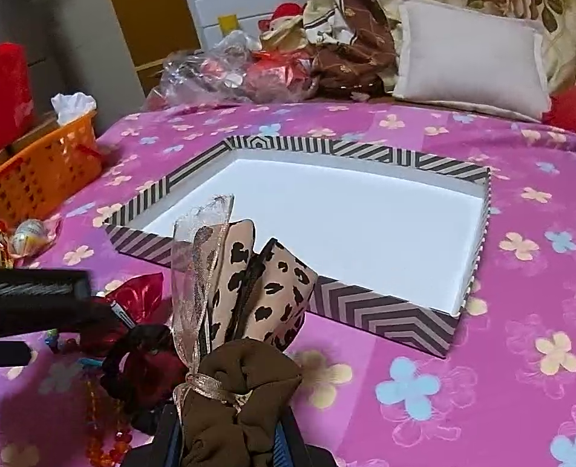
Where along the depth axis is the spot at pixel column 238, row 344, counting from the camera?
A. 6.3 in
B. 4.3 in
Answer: B
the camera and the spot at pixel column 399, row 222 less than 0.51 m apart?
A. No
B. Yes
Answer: B
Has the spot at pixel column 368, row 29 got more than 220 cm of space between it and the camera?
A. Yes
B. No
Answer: B
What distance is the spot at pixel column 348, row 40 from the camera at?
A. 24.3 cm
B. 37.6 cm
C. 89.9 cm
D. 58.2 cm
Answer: C
